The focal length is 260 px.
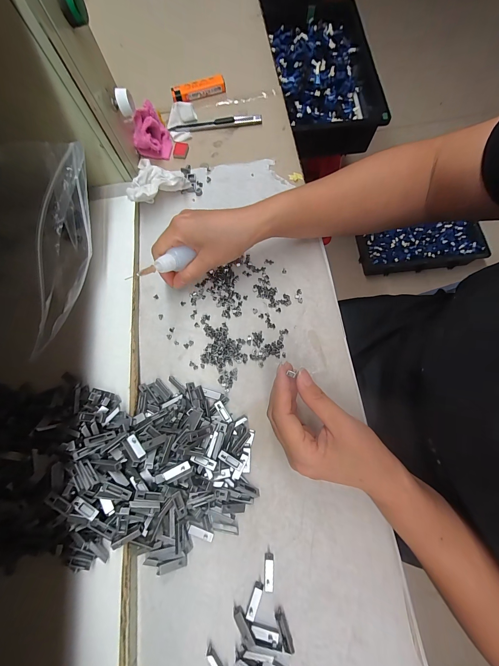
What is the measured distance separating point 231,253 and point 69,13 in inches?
9.91

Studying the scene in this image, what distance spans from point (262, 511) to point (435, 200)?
0.347 metres

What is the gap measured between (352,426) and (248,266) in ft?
0.676

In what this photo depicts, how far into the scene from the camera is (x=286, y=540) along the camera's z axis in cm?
23.5

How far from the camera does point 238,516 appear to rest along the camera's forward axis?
242 mm

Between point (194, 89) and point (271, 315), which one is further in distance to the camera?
point (194, 89)

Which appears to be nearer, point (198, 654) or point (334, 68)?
point (198, 654)

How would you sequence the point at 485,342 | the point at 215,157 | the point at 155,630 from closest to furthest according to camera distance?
1. the point at 485,342
2. the point at 155,630
3. the point at 215,157

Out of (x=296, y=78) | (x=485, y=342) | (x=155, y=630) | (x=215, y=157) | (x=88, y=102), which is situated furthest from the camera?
(x=296, y=78)

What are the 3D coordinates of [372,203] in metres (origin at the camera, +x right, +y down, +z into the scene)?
(0.124, -0.131, 0.267)

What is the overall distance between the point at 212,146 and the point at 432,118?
1.551 metres

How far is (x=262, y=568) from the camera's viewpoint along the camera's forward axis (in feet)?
0.755

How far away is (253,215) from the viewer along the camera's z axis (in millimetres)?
251

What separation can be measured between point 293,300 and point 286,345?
53mm

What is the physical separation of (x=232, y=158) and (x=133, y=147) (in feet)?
0.446

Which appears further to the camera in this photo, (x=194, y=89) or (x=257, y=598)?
(x=194, y=89)

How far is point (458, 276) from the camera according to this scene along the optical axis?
1.018 meters

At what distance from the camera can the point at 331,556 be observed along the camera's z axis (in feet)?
0.751

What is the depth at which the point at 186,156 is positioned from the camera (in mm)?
368

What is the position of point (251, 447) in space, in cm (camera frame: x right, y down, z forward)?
(0.2, 11.3, 25.9)

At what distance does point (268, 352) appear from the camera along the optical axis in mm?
284

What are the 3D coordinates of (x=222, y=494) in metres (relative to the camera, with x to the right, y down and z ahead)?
(-0.024, 0.143, 0.234)

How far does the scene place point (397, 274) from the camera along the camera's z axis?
107.5 centimetres
